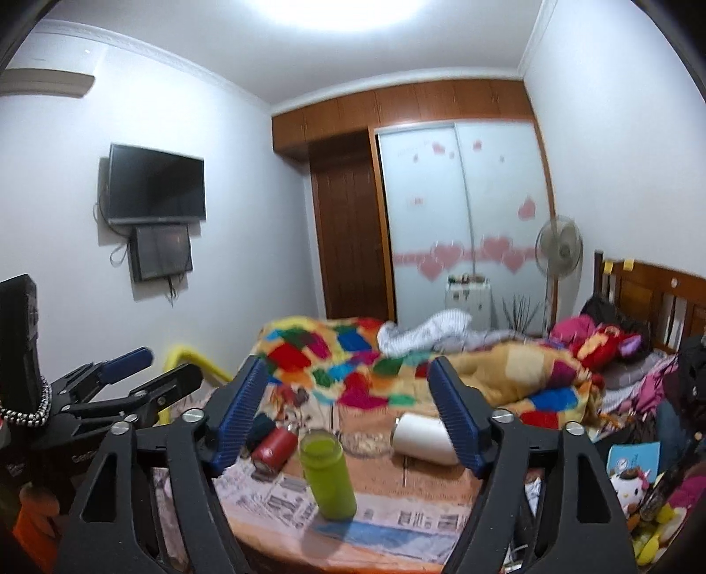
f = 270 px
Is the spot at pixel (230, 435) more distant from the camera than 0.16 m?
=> No.
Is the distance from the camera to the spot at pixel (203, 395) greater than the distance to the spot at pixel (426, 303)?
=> No.
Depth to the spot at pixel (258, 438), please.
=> 0.53 m.
